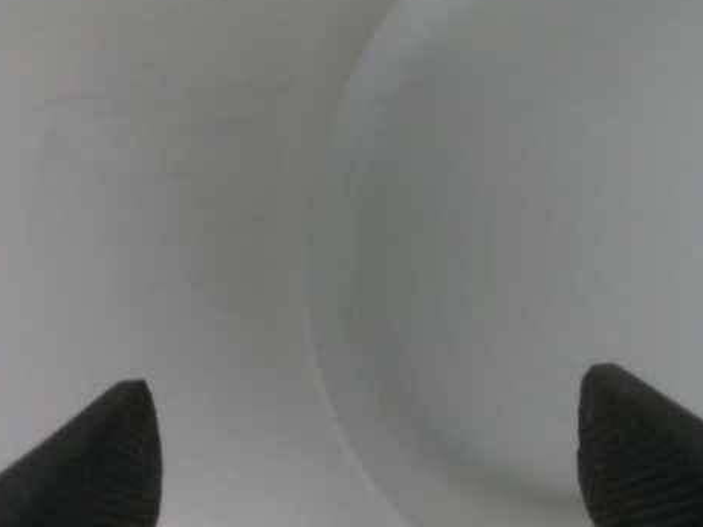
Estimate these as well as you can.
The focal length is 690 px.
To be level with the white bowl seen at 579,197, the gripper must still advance 3 inches.
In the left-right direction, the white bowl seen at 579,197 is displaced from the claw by 2 inches right.
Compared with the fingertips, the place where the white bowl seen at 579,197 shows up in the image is higher.
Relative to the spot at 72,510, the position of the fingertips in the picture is higher.
